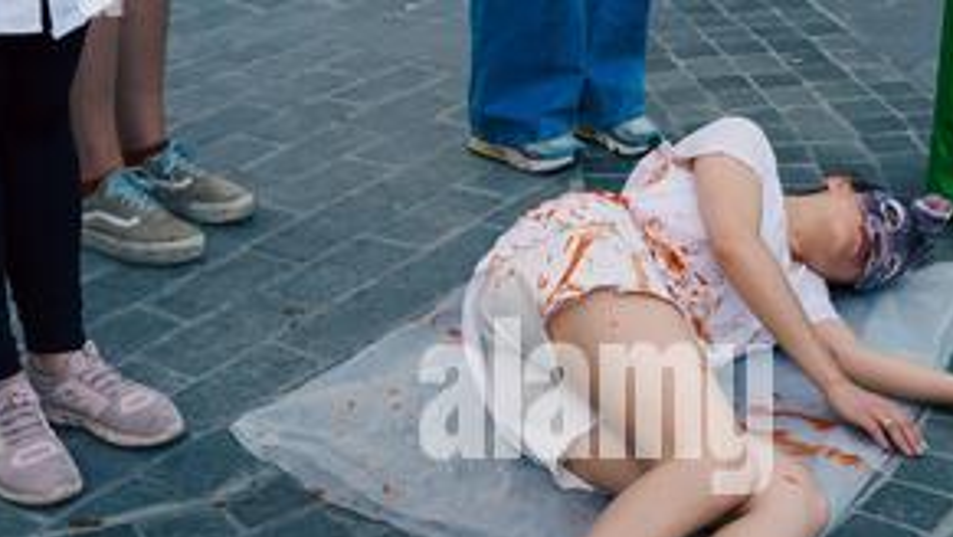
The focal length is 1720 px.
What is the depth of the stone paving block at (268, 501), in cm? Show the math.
Endpoints: (224, 512), (311, 497)
Real span ≈ 15.0 cm
Span in pixels = √((311 − 224)² + (512 − 497)²) = 88 px
Distance from the camera = focal length × real span / span in pixels = 1720 × 15.0 / 88 = 293.2 cm
